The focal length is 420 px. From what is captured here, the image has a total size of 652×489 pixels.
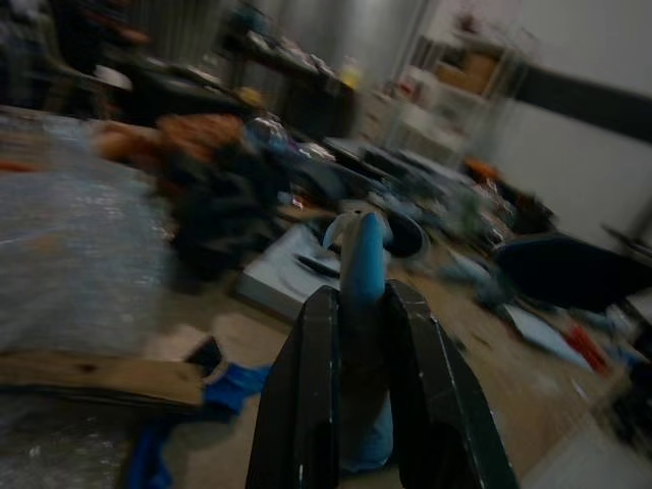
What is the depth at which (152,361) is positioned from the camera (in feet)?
0.719

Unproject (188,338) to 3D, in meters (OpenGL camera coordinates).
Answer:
(-0.089, -0.060, -0.259)

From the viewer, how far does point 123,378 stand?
199 millimetres

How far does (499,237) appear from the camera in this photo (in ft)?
2.464

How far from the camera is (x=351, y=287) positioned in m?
0.098

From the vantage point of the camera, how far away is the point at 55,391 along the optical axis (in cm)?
18.0

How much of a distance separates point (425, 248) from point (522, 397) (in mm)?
265

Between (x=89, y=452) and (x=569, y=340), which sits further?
(x=569, y=340)

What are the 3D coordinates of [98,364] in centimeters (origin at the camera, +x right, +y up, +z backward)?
(-11.3, -5.9, -20.0)

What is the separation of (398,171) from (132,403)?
0.686 meters

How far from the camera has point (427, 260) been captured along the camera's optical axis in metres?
0.568

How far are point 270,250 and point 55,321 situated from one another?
19.3 cm

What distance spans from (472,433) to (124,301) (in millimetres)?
222

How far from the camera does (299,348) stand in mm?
78

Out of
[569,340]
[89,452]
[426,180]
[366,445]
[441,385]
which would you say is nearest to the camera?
[441,385]

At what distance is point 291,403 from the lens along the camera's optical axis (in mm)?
67

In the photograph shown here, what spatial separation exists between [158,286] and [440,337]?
0.226 meters

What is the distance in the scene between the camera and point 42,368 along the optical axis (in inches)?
7.29

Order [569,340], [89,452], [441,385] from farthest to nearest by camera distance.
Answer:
[569,340], [89,452], [441,385]

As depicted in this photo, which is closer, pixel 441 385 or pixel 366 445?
pixel 441 385

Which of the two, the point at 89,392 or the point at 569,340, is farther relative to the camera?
the point at 569,340

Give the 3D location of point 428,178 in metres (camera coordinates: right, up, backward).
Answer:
(0.184, 0.121, -0.785)

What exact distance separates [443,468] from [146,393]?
173mm
